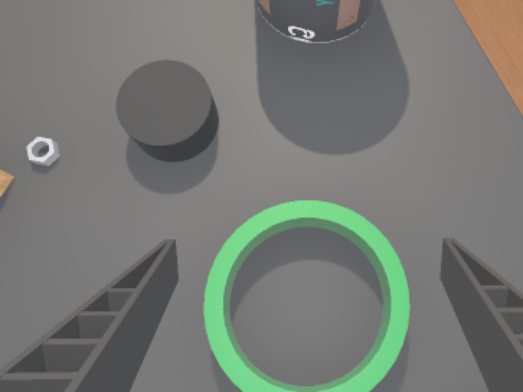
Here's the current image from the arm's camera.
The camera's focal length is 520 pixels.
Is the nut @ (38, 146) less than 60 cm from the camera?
Yes.

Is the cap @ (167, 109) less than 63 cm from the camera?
Yes.

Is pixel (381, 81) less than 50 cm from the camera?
Yes.

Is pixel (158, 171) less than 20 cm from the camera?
No.

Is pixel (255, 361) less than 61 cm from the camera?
Yes.

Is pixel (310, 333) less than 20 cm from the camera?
No.

